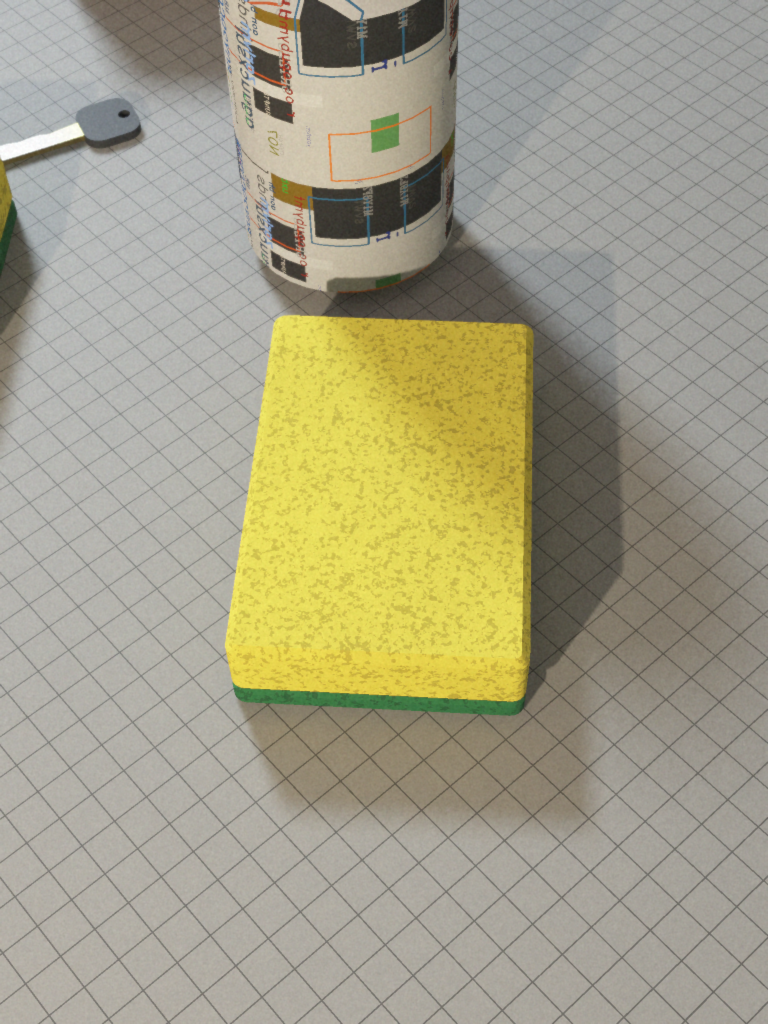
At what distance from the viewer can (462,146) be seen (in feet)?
1.55

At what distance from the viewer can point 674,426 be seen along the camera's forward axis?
1.324 ft

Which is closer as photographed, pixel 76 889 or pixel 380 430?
pixel 76 889

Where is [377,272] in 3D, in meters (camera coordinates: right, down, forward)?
(-0.002, -0.069, 0.423)

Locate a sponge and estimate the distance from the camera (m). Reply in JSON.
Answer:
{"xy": [388, 519], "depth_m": 0.356}

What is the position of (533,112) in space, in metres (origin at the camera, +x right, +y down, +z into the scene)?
(0.049, -0.131, 0.484)

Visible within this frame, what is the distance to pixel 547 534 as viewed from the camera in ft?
1.25

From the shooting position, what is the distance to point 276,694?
35.0cm

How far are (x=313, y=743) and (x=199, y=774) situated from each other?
1.09 inches

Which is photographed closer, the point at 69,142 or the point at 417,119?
the point at 417,119

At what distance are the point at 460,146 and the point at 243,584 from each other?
0.640 feet

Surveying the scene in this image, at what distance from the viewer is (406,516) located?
1.171ft

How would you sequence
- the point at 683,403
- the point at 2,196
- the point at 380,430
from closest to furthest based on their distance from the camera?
the point at 380,430 < the point at 683,403 < the point at 2,196

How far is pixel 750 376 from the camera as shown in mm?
414

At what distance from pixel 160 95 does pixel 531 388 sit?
0.625ft

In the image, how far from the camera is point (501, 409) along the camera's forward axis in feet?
1.24

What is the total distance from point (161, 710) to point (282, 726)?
0.098ft

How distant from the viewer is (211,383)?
41.6cm
